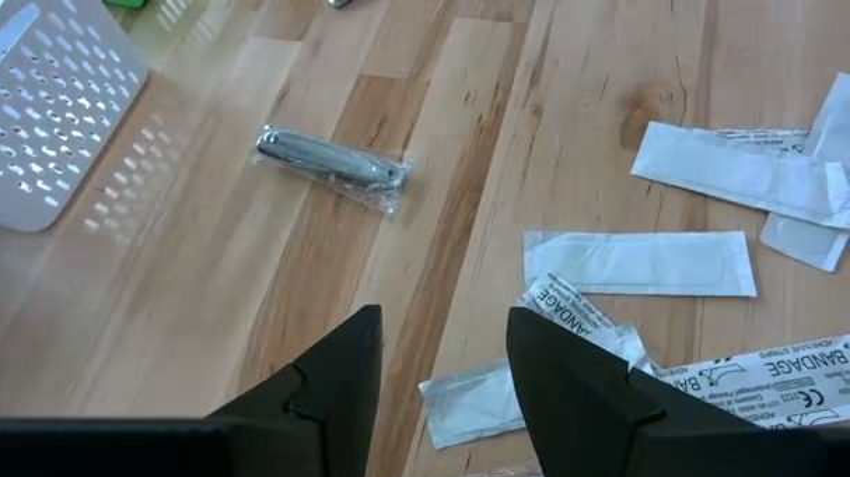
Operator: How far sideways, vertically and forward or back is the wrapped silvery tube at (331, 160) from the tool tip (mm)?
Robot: Left 48 millimeters; up 23 millimeters; forward 134 millimeters
